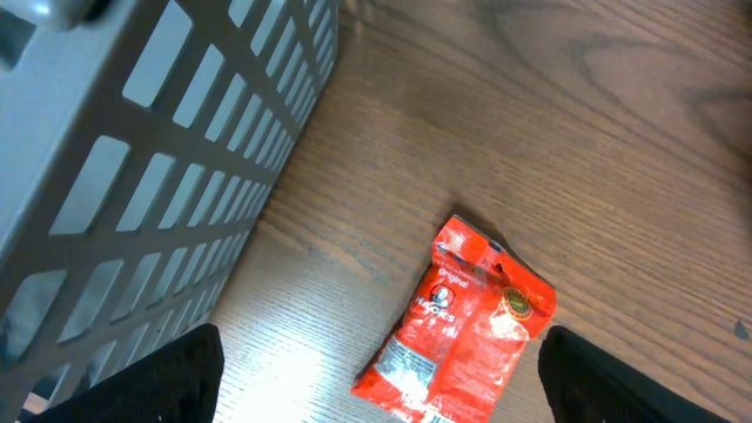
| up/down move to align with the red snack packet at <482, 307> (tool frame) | down by 4.7 inches |
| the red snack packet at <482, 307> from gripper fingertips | 8.4 inches |
